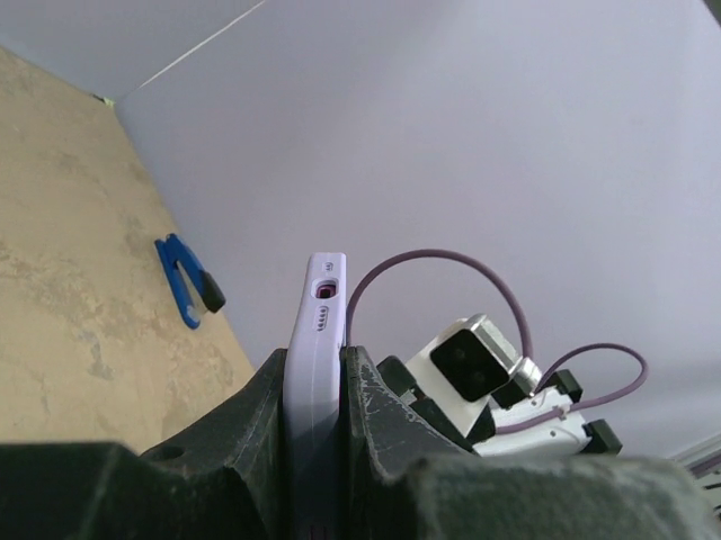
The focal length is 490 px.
(1) Work out how far the surface at [690, 24] is from the camera's viewpoint.
Solution: 0.762 metres.
(2) Work out how far the surface at [239, 455] is from the camera's viewpoint.
Solution: 0.070 metres.
(3) Work out how far the surface at [429, 127] is from the camera's viewpoint.
Solution: 0.820 metres.
(4) Work out how far the surface at [650, 239] is from the camera's viewpoint.
Solution: 0.775 metres.
(5) Work out how far the surface at [483, 214] is from the camera's viewpoint.
Solution: 0.809 metres.
